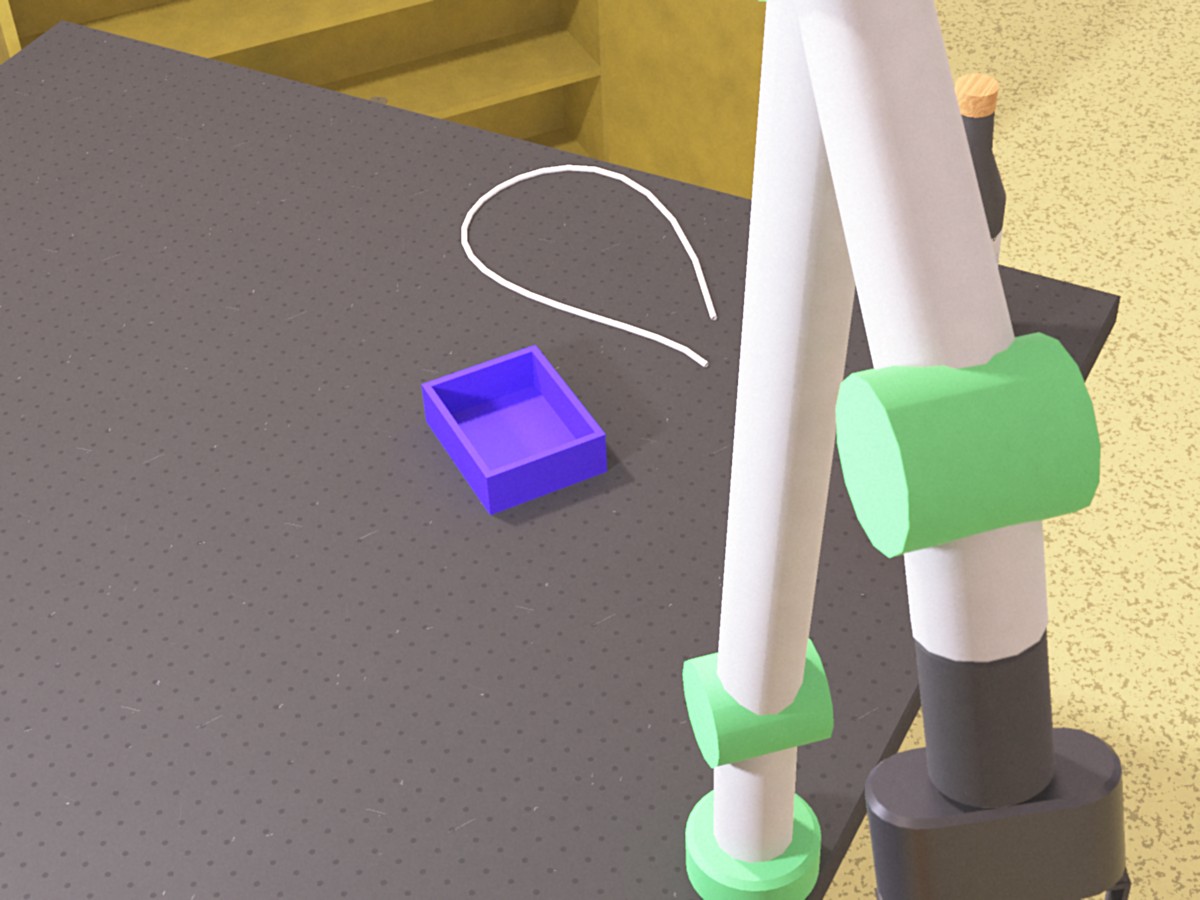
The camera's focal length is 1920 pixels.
what depth is the tray at [514, 429] at
about 1.4 m

I want the one farther from the camera, the point at [696, 826] or the point at [531, 376].
the point at [531, 376]

How far into the scene is the point at [507, 506], counting from the camera?
about 1.4 m

